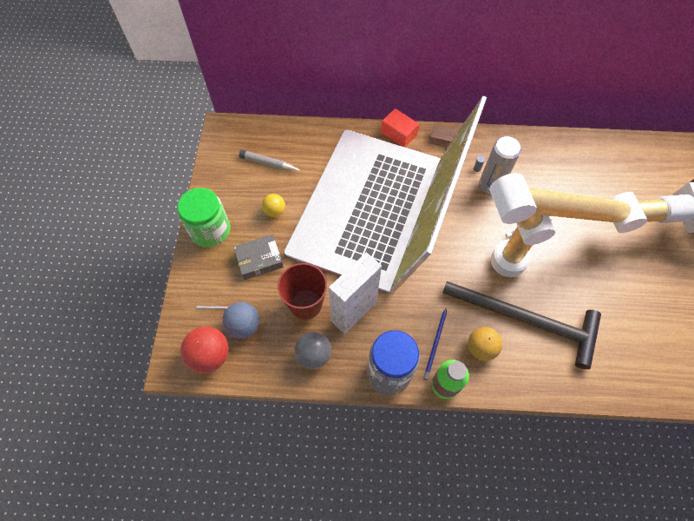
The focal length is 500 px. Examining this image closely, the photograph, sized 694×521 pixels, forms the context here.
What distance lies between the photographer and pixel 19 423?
1536 millimetres

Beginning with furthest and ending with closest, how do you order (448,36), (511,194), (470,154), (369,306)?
1. (470,154)
2. (448,36)
3. (369,306)
4. (511,194)

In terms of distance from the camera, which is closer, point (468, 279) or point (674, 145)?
point (468, 279)

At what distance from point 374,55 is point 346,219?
0.375m

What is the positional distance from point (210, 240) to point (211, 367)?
0.858 ft

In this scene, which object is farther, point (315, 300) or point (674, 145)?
point (674, 145)

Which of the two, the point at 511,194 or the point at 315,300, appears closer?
the point at 511,194

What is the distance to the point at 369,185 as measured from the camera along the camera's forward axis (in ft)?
3.546

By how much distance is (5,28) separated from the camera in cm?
228.6

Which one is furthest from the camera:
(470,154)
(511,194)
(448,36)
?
(470,154)

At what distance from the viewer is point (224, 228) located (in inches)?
39.58

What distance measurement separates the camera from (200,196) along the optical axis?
963mm

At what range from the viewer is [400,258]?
3.302 ft

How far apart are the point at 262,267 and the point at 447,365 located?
0.394 meters

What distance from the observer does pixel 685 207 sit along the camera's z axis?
94.4cm

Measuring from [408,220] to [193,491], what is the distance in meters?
1.027

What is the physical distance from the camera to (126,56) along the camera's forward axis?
7.247 feet

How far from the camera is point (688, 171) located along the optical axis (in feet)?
3.656

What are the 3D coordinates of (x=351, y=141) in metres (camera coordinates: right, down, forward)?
(0.011, -0.268, 1.134)

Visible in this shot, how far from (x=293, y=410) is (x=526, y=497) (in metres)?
0.722

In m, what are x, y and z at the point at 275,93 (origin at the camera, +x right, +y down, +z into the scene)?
(-0.174, -0.406, 1.226)

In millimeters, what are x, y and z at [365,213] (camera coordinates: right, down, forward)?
(39, -99, 1051)

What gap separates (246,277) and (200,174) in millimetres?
281
